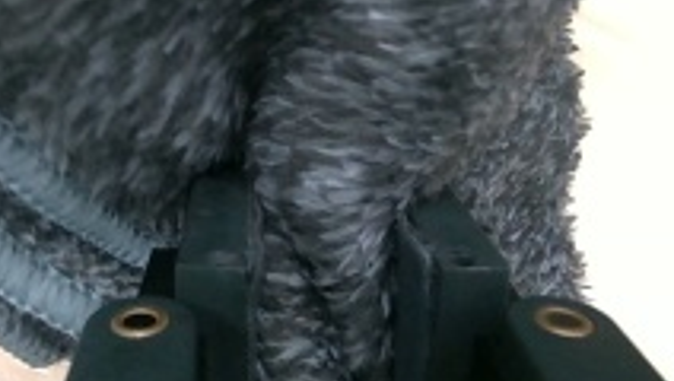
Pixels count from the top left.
(1) Based on this photo, what's the distance between pixel x=135, y=166 and the grey fuzzy cloth seen at x=246, y=26? In m, please. Format: JSON
Solution: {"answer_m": 0.021}
(2) Please give distance of pixel x=173, y=220 from pixel x=236, y=280. In m, please. Format: JSON
Solution: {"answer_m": 0.022}
(3) In this picture, how far from the camera is the grey fuzzy cloth seen at x=246, y=26? In m, please. Format: JSON
Solution: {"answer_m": 0.081}
